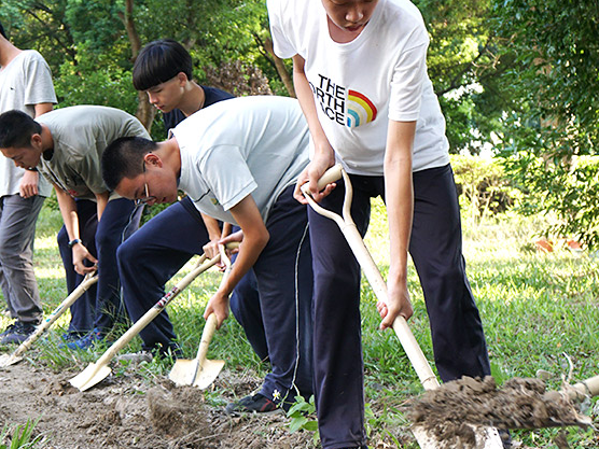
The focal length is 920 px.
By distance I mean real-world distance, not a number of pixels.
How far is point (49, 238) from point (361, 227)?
43.2 ft

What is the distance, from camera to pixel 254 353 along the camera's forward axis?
519cm

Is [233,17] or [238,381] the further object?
[233,17]

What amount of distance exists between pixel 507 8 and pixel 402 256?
177 inches

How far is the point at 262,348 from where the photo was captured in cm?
491

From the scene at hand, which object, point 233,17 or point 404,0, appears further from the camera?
point 233,17

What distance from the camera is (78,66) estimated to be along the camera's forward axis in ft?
70.7

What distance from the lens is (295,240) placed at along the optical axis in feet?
13.5

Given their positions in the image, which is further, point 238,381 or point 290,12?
point 238,381

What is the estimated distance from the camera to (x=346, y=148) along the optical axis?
3180mm

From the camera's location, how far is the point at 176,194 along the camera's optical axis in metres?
4.13

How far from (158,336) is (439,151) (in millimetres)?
2642

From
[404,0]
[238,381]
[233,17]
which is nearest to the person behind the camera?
[404,0]

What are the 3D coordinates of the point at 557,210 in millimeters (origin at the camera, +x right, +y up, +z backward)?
(2144, 116, -7721)

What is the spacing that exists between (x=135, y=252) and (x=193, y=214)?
14.8 inches

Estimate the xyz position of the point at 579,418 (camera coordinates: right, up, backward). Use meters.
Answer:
(0.68, -0.47, -2.27)

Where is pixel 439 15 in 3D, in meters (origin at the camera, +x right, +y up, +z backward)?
(3.21, 4.82, -21.34)

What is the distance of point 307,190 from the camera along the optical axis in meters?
3.29

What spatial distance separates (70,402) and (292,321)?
1.22 metres

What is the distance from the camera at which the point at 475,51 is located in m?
22.2

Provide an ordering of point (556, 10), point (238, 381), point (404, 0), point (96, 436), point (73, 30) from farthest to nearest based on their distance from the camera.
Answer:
point (73, 30), point (556, 10), point (238, 381), point (96, 436), point (404, 0)

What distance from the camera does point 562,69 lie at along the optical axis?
6742 millimetres

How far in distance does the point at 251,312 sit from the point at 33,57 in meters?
2.62
